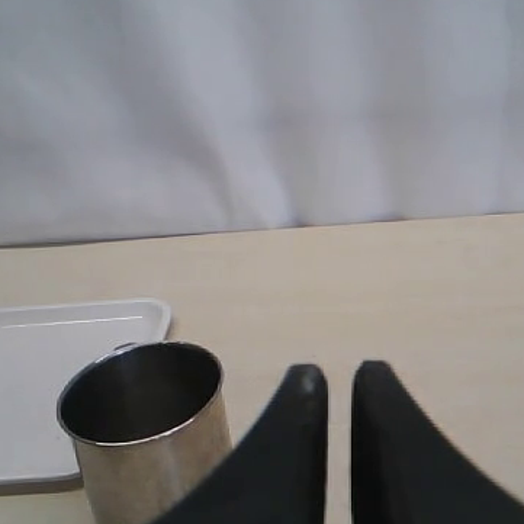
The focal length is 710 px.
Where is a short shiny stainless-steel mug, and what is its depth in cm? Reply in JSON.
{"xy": [144, 411], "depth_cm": 40.9}
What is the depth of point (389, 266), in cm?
63.0
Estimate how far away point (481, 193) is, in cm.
70.2
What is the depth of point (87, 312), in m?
0.588
